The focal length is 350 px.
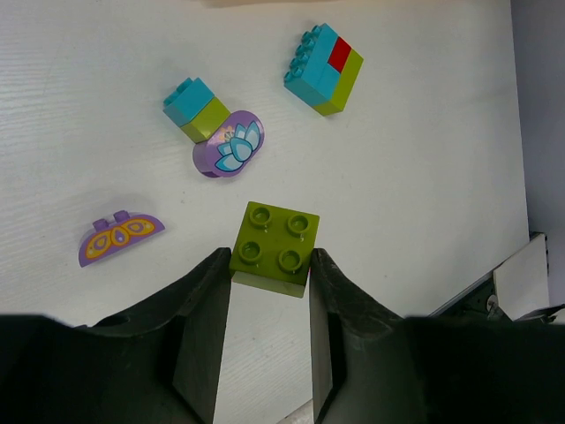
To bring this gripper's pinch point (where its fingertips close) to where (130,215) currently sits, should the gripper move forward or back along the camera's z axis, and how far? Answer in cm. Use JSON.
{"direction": "forward", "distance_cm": 13.0}

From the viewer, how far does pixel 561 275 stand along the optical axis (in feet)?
2.168

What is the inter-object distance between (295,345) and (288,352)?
0.011 meters

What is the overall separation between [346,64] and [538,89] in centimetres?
45.6

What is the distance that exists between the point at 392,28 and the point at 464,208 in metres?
0.279

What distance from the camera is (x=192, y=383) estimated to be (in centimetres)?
8.6

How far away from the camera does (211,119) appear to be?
0.278 m

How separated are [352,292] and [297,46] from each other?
0.320m

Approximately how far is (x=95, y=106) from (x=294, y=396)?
1.136 feet

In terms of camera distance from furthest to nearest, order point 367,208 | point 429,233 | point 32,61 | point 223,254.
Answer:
point 429,233, point 367,208, point 32,61, point 223,254

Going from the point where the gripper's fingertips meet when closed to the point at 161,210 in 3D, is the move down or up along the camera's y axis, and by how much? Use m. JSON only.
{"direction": "up", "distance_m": 0.023}

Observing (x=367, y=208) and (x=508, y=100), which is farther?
(x=508, y=100)

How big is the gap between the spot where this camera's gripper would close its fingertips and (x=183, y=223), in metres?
0.173

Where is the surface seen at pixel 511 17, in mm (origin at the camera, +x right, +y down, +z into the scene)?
(375, -322, 550)

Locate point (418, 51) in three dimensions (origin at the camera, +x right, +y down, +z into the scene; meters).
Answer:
(0.180, -0.215, 0.442)

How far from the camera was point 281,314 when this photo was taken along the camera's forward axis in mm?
364

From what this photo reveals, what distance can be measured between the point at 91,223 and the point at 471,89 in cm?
53.4

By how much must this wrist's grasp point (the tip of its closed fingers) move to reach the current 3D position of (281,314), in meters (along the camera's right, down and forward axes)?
(0.008, 0.086, 0.215)

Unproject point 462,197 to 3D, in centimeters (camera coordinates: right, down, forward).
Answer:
(27.6, -3.0, 51.6)

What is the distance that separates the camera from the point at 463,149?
508 mm

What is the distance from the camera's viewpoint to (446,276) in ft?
1.672

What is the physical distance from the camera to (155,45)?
280 millimetres

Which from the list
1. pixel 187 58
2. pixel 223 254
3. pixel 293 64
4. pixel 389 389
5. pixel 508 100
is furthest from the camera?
pixel 508 100

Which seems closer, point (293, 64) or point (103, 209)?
point (103, 209)

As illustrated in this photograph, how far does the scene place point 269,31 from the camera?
0.332 meters

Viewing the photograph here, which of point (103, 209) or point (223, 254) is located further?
point (103, 209)

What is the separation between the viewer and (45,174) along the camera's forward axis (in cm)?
24.8
